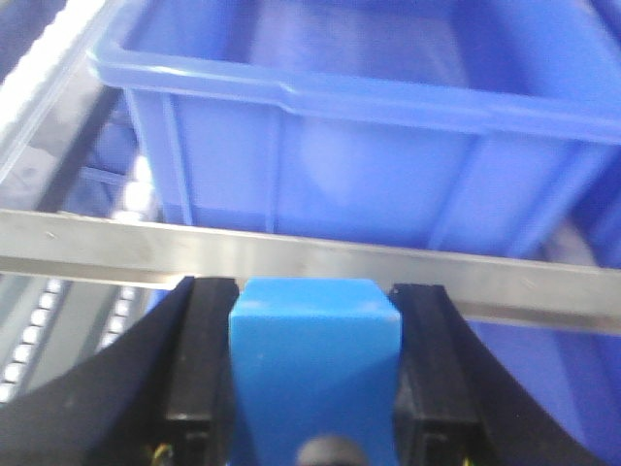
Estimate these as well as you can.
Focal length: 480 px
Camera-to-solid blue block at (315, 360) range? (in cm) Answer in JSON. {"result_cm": 9.6}
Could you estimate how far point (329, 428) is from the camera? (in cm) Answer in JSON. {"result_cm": 10.1}
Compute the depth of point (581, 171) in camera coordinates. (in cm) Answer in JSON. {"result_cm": 33.6}
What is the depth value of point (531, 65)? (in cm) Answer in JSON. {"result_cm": 45.6}
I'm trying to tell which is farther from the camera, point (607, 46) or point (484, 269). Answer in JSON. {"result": "point (484, 269)"}
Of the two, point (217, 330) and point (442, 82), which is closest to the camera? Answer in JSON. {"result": "point (217, 330)"}
